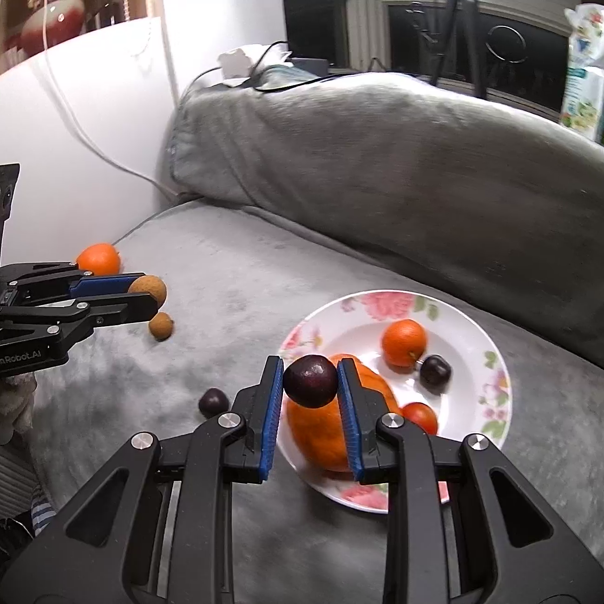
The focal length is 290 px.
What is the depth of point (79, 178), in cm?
32.8
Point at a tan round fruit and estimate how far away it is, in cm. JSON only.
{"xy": [151, 284], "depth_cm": 16.3}
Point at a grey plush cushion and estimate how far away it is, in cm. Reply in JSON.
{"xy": [241, 278], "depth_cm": 32.1}
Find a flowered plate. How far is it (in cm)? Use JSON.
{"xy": [476, 401], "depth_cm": 17.4}
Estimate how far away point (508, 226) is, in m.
0.197
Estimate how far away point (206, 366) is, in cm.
24.0
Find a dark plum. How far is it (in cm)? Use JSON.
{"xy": [311, 378], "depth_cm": 11.1}
